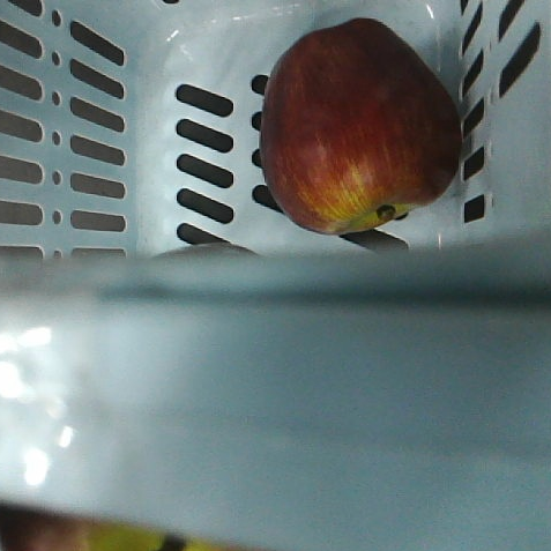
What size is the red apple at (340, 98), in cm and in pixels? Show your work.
Actual size ≈ 7.9 cm
Edge pixels: (311, 32), (393, 217)
Apparent size = √((393 - 311)² + (217 - 32)²) = 202 px
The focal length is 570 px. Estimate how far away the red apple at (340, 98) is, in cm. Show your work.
Depth = focal length · actual size / apparent size = 570 · 7.9 / 202 = 22.3 cm
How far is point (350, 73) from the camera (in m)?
0.214
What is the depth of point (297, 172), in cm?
22.2
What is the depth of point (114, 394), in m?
0.082
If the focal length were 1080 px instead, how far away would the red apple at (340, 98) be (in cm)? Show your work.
Depth = focal length · actual size / apparent size = 1080 · 7.9 / 202 = 42.2 cm
